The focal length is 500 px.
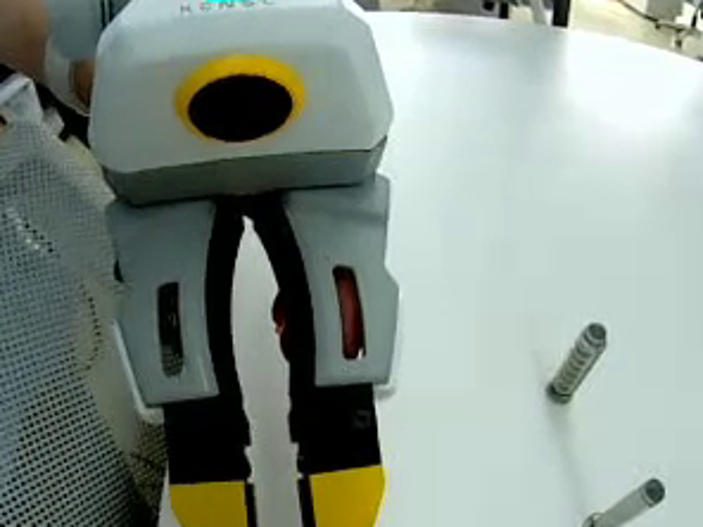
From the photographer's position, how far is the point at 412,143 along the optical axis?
43.5cm

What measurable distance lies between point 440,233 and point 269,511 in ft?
0.72

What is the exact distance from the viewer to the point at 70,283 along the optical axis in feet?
0.82

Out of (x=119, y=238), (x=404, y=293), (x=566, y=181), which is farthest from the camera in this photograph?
(x=566, y=181)

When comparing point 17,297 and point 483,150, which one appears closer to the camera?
point 17,297

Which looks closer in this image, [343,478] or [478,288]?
[343,478]

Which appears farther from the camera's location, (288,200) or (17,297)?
(17,297)

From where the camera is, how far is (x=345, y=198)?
0.487 ft

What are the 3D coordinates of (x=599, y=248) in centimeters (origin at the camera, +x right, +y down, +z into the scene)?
(18.8, -1.8, 35.0)

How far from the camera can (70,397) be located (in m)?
0.23

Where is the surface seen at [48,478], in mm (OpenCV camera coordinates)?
(-151, 105, 203)

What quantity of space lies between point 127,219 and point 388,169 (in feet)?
0.96

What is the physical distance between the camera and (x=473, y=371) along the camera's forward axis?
0.28 m

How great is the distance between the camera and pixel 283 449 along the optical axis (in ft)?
0.79

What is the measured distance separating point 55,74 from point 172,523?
218 millimetres

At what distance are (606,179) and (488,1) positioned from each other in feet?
8.69

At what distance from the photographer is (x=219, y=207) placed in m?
0.14

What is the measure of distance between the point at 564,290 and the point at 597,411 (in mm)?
89

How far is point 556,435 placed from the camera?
247mm

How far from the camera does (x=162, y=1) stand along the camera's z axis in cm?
8.9

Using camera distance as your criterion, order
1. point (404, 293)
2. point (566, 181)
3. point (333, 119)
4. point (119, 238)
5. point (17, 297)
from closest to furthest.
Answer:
point (333, 119) → point (119, 238) → point (17, 297) → point (404, 293) → point (566, 181)

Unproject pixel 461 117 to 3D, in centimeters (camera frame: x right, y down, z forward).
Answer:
(11.0, -14.4, 47.2)

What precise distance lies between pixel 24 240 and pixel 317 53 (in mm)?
211
